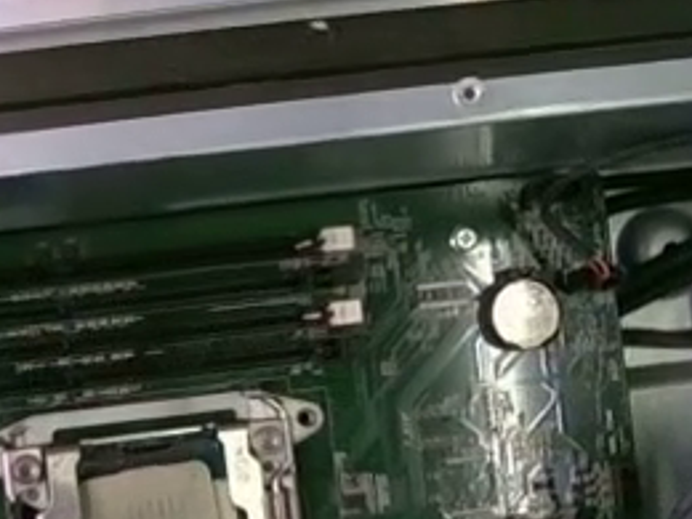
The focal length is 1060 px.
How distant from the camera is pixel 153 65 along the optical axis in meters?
0.159

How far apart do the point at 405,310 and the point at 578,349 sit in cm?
5.4

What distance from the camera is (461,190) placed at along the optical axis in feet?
1.063

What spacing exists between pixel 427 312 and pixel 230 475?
76mm

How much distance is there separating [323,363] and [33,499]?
0.093 metres

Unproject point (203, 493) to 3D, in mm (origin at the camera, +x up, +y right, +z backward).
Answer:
(-67, -40, -295)

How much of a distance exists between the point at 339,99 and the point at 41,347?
16.6 centimetres

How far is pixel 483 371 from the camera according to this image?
0.321 metres

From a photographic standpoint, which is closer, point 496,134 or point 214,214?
point 496,134

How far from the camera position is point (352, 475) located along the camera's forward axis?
1.022 feet

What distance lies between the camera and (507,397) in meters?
0.322

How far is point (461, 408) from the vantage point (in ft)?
1.047

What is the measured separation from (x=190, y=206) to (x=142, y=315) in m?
0.034

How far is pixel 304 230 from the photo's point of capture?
31.2 cm

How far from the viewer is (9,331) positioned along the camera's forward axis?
295mm

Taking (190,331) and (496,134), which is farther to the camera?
(190,331)

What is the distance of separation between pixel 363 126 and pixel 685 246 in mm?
207

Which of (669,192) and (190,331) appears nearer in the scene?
(190,331)

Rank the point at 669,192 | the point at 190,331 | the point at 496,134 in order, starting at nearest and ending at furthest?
the point at 496,134, the point at 190,331, the point at 669,192

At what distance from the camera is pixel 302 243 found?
0.309 meters

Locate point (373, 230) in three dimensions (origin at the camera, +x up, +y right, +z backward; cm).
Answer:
(0.8, 0.7, -31.8)

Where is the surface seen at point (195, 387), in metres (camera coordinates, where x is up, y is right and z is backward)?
(-0.037, -0.044, -0.304)

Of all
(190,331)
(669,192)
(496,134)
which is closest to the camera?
(496,134)
